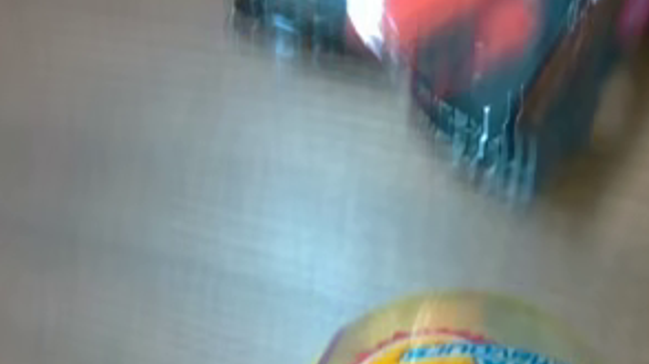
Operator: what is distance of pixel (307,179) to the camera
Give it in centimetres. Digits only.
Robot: 25.6
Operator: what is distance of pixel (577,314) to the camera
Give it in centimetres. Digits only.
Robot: 19.8
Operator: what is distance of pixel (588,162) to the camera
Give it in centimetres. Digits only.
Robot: 21.1
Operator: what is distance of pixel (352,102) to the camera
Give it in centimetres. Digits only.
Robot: 25.8
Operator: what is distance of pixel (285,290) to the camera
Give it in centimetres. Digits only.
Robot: 24.7
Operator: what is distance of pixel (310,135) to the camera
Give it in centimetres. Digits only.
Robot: 26.2
